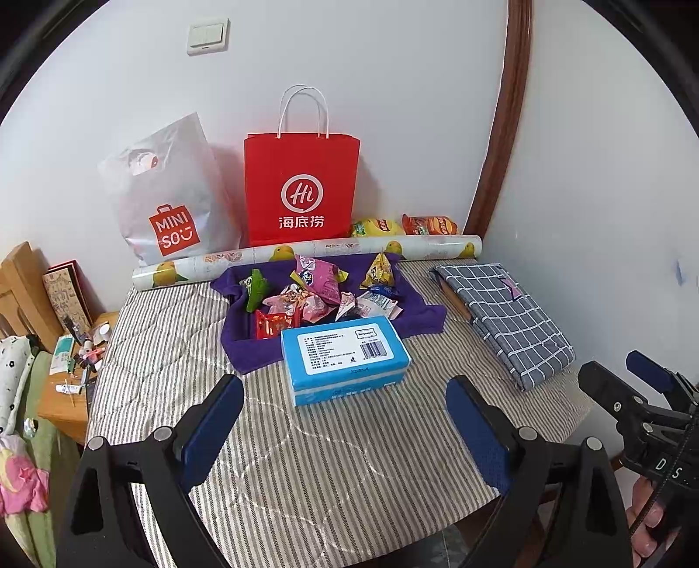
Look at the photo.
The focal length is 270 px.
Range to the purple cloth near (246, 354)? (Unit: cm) 34.8 cm
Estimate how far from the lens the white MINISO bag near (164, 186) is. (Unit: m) 0.359 m
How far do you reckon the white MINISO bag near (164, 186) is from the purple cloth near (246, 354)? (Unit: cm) 32.9 cm
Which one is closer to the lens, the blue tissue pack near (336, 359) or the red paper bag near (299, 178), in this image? the blue tissue pack
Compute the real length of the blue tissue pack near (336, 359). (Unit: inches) 6.1 in
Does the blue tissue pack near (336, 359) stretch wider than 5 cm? yes
